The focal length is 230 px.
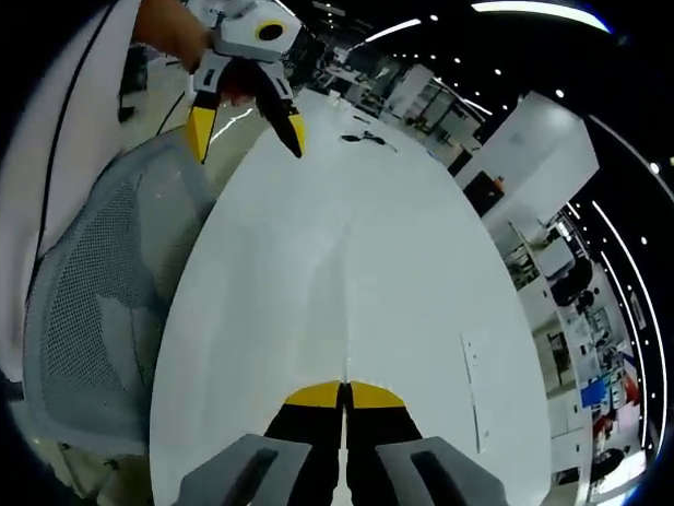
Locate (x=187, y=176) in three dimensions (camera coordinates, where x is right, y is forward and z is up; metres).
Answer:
(-0.252, 0.316, 0.134)

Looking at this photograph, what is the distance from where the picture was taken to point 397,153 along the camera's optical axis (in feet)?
3.631

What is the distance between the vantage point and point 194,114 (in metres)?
0.137

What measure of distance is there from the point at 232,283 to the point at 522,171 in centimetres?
323.3

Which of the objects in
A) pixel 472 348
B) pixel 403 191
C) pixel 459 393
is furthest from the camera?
pixel 403 191

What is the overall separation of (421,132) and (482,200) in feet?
13.536

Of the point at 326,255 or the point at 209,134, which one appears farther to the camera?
the point at 326,255

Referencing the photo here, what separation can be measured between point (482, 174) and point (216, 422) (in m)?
3.187

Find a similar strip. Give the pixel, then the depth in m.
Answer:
[474, 410], 0.348 m

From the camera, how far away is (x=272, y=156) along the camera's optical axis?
0.568 metres

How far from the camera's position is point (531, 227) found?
2100mm

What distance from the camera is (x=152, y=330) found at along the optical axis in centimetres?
22.0

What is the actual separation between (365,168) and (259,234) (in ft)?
1.705

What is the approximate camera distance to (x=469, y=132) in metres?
4.522

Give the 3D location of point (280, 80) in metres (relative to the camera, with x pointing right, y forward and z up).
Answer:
(-0.063, 0.196, 0.192)

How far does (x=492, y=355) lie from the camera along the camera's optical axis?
1.582ft

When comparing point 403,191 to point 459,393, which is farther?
point 403,191

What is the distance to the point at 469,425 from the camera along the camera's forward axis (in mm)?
317

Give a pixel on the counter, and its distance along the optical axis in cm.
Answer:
[353,274], 43.4 cm
